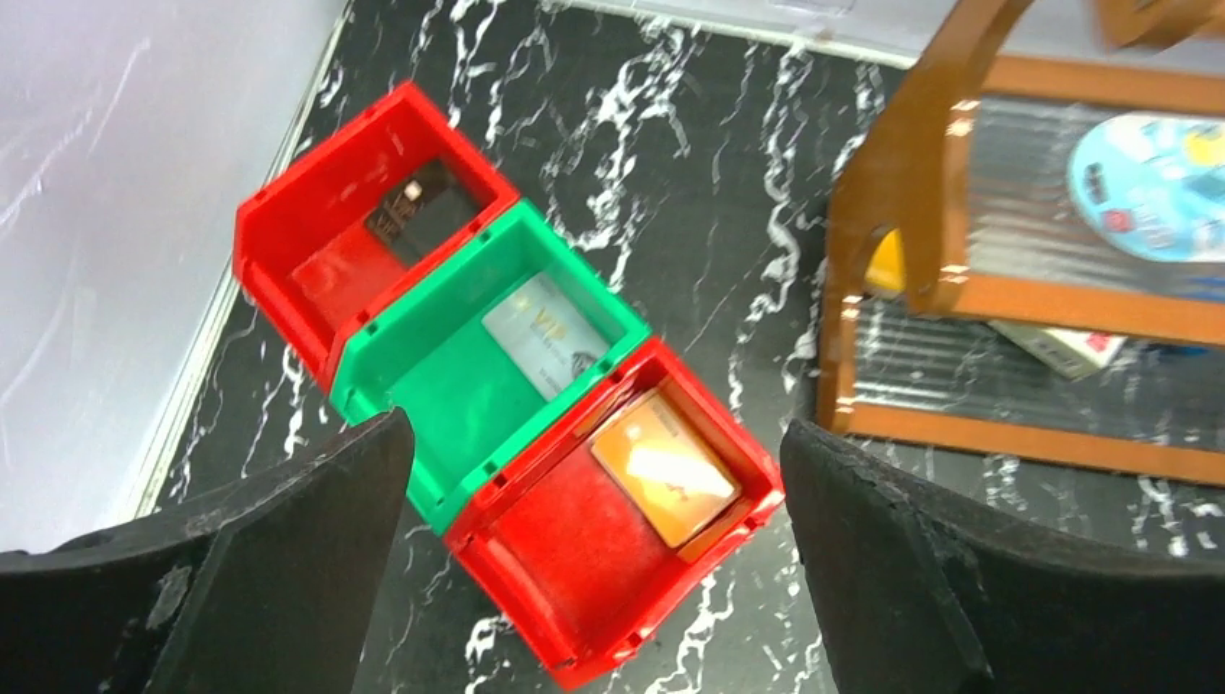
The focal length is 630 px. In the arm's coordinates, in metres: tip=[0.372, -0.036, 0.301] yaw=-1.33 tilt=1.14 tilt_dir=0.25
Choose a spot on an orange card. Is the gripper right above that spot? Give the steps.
Orange card: at (666, 470)
Going straight down, the gripper lands at: (602, 488)
Error right in the image ≈ 0.043 m
Error up in the image ≈ 0.011 m
Image right, in the arm's axes = (cos(yaw), sin(yaw)) = (cos(-1.33), sin(-1.33)) = (0.238, -0.971)
Image up, in the arm's axes = (-sin(yaw), cos(yaw)) = (0.971, 0.238)
Move = error right × image right + error up × image up = 0.043 × (0.238, -0.971) + 0.011 × (0.971, 0.238) = (0.021, -0.039) m
Goal = tip + move = (0.372, -0.036) + (0.021, -0.039) = (0.393, -0.075) m
Length of the move = √(0.021² + (-0.039)²) = 0.044 m
Lined up (within 0.02 m)? 0.044 ≥ 0.02, so no
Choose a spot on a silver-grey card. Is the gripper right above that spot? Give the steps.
Silver-grey card: at (548, 336)
Going straight down, the gripper lands at: (602, 488)
Error right in the image ≈ -0.039 m
Error up in the image ≈ 0.106 m
Image right, in the arm's axes = (cos(yaw), sin(yaw)) = (cos(-1.33), sin(-1.33)) = (0.238, -0.971)
Image up, in the arm's axes = (-sin(yaw), cos(yaw)) = (0.971, 0.238)
Move = error right × image right + error up × image up = -0.039 × (0.238, -0.971) + 0.106 × (0.971, 0.238) = (0.094, 0.063) m
Goal = tip + move = (0.372, -0.036) + (0.094, 0.063) = (0.466, 0.027) m
Length of the move = √(0.094² + 0.063²) = 0.113 m
Lined up (within 0.02 m)? 0.113 ≥ 0.02, so no
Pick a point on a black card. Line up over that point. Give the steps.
Black card: at (412, 210)
Going straight down, the gripper lands at: (602, 488)
Error right in the image ≈ -0.145 m
Error up in the image ≈ 0.206 m
Image right, in the arm's axes = (cos(yaw), sin(yaw)) = (cos(-1.33), sin(-1.33)) = (0.238, -0.971)
Image up, in the arm's axes = (-sin(yaw), cos(yaw)) = (0.971, 0.238)
Move = error right × image right + error up × image up = -0.145 × (0.238, -0.971) + 0.206 × (0.971, 0.238) = (0.166, 0.190) m
Goal = tip + move = (0.372, -0.036) + (0.166, 0.190) = (0.538, 0.154) m
Length of the move = √(0.166² + 0.190²) = 0.252 m
Lined up before the move (within 0.02 m)? 0.252 ≥ 0.02, so no
